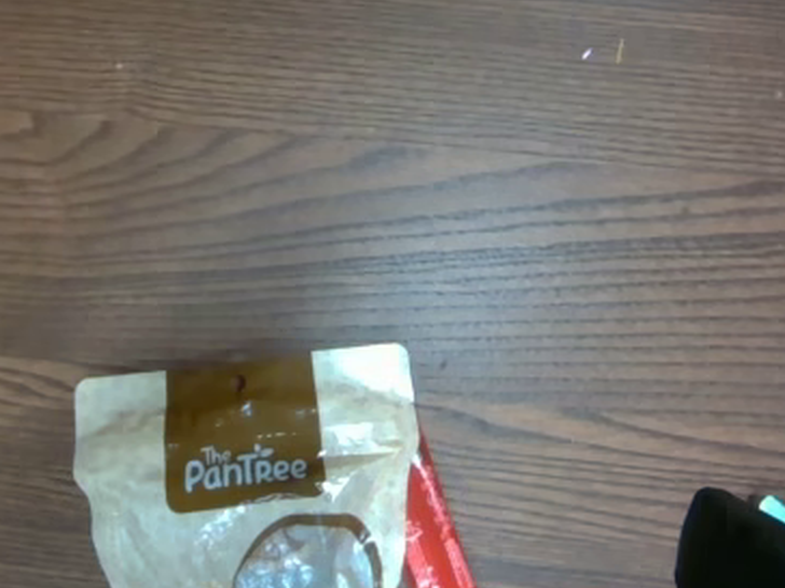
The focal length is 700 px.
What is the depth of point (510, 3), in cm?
35.1
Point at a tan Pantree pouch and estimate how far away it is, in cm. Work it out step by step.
Position in the image: (244, 455)
Opposite edges: (91, 506), (404, 506)
Size in the image = 404 - 91 = 313 px
Real size ≈ 14.2 cm
Depth = focal length · real size / size in the image = 700 · 14.2 / 313 = 31.8 cm
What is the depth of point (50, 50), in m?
0.355
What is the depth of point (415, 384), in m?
0.334
